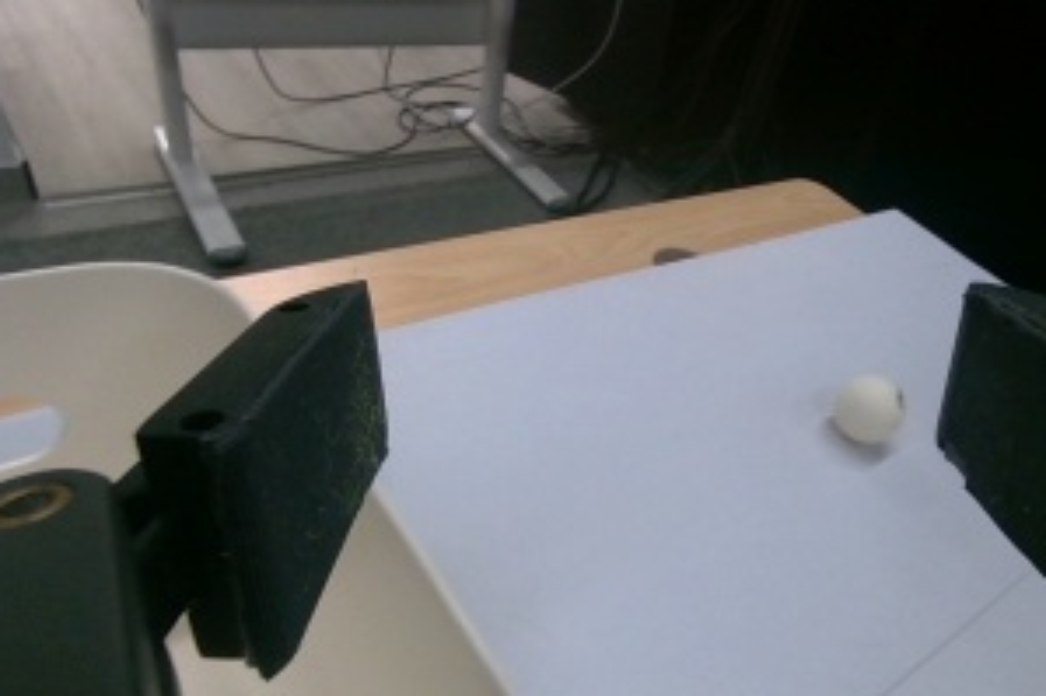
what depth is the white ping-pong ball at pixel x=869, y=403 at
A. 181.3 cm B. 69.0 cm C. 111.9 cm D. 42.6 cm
D
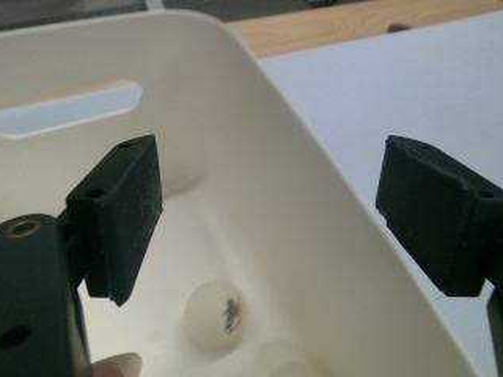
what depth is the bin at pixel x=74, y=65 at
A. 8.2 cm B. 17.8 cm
B
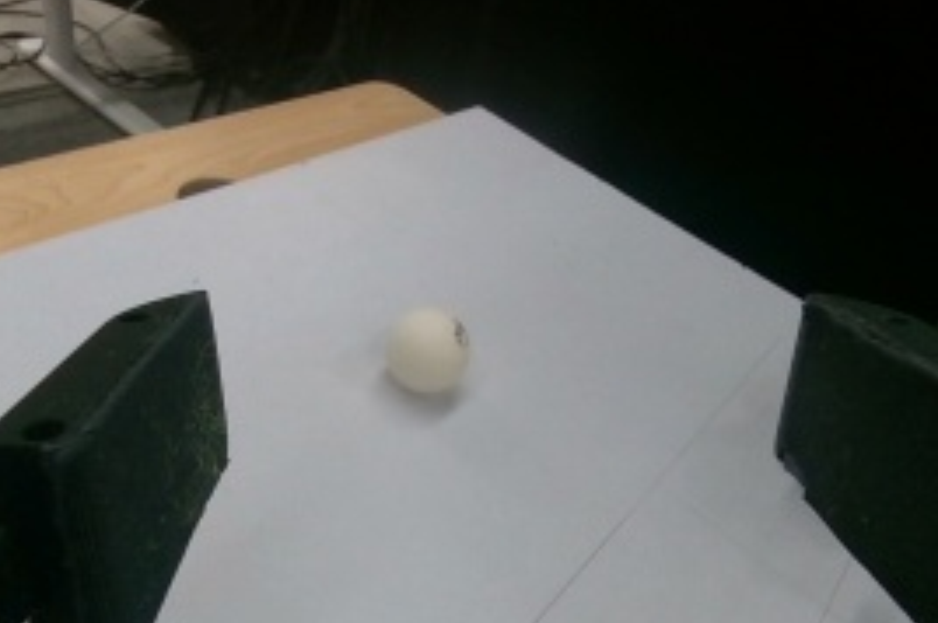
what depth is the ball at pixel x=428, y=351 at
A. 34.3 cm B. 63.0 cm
A
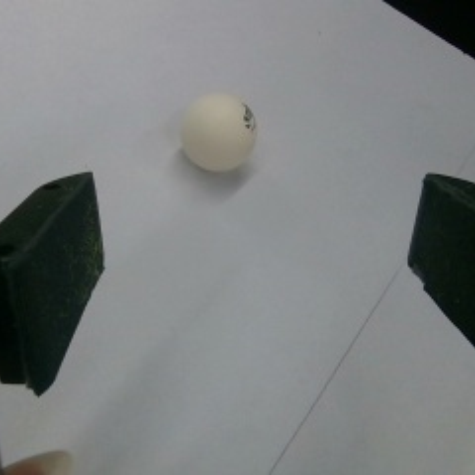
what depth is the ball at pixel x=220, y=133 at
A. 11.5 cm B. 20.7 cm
B
